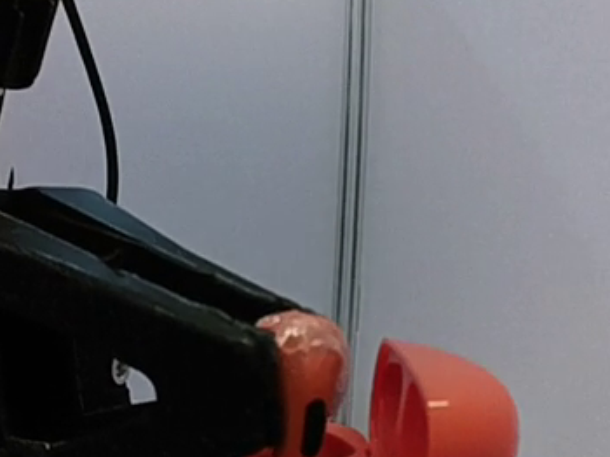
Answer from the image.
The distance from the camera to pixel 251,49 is 86.2 centimetres.
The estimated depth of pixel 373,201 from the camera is 95.5 centimetres.
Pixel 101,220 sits 11.1 centimetres from the camera.
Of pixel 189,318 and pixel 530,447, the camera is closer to pixel 189,318.
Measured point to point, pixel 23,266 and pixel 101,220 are 3.2 centimetres apart.
